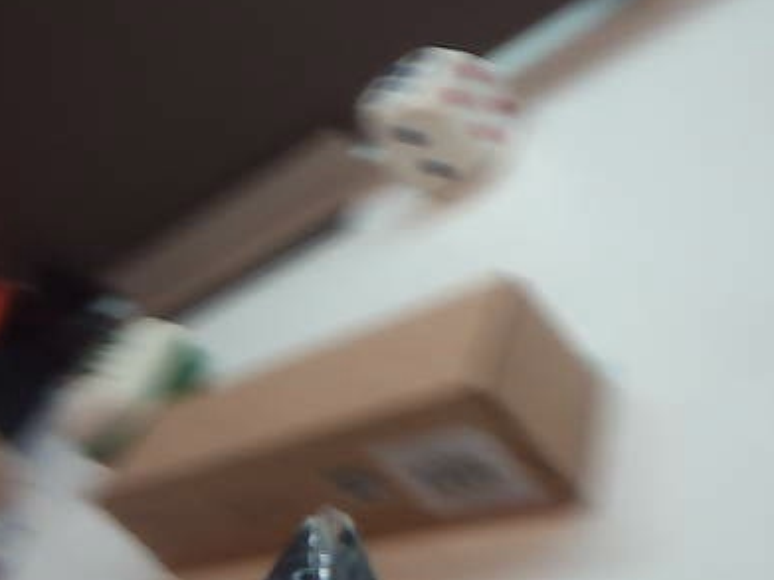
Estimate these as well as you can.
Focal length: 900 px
claw tip to the brown rectangular box @ column 450, row 414 distance ... 25.3 centimeters
